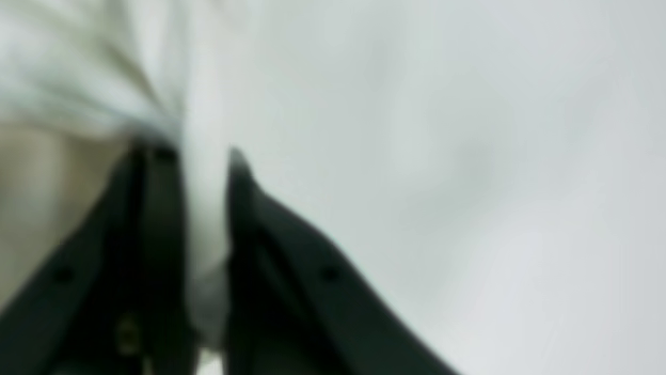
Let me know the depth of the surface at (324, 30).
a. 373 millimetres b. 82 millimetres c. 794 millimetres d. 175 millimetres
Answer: d
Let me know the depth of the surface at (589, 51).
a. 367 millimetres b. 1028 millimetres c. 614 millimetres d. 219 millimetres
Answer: d
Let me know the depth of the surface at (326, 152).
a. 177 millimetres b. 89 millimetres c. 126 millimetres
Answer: a
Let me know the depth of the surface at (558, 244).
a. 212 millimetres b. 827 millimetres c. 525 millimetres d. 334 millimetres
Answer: a
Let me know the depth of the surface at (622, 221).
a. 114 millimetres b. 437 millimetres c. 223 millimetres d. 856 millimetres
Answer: c
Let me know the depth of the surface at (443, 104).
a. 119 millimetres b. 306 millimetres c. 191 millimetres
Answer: c
